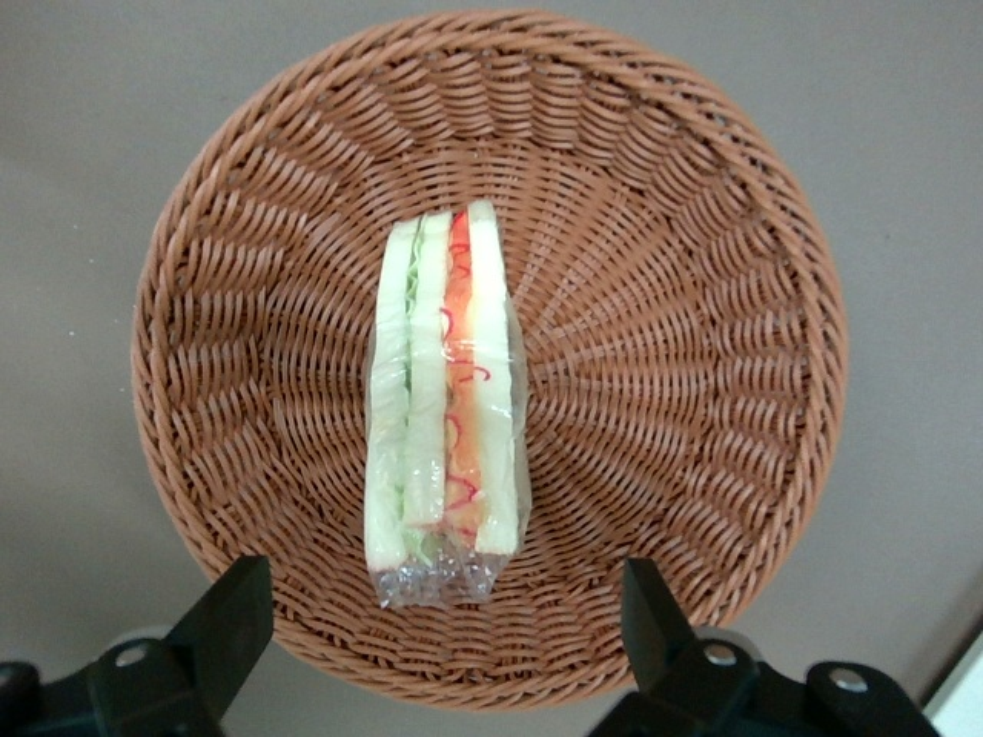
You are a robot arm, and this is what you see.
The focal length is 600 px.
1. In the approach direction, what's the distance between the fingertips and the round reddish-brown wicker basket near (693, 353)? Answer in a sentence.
The along-axis distance from the fingertips to the round reddish-brown wicker basket works out to 12.5 cm.
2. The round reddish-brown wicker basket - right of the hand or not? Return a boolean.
True
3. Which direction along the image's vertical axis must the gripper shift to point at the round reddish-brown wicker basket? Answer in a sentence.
Per the wrist feed, pointing the jaws at the round reddish-brown wicker basket needs a move up.
